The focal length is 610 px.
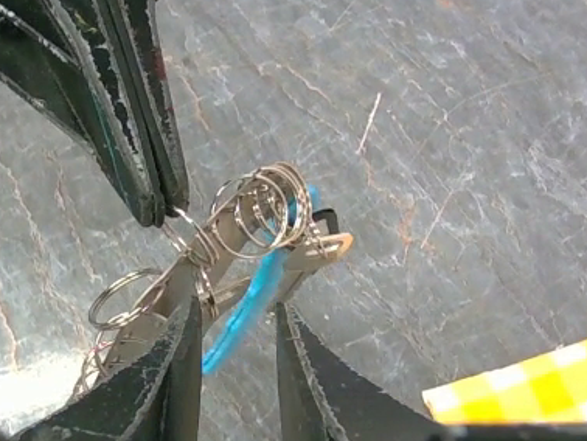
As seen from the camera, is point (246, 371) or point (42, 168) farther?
point (42, 168)

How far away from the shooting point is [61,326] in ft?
1.230

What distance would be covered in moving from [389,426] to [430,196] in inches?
15.98

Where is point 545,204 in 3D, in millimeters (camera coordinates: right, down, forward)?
(195, -12, 486)

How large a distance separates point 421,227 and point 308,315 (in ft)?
0.373

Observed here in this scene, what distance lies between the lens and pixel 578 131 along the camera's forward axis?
52.8 cm

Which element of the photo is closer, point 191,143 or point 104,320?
point 104,320

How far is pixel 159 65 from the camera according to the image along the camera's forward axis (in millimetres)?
133

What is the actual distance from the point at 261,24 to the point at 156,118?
421 mm

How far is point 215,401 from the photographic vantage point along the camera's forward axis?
14.59 inches

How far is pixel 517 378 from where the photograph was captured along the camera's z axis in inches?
15.90

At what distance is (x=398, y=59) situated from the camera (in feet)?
1.751

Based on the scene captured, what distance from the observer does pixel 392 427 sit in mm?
78

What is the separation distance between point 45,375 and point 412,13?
43.5 cm

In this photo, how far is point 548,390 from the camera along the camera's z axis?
1.328 feet

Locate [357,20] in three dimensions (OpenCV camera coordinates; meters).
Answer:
(0.056, -0.177, 0.547)

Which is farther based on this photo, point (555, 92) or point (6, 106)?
point (555, 92)
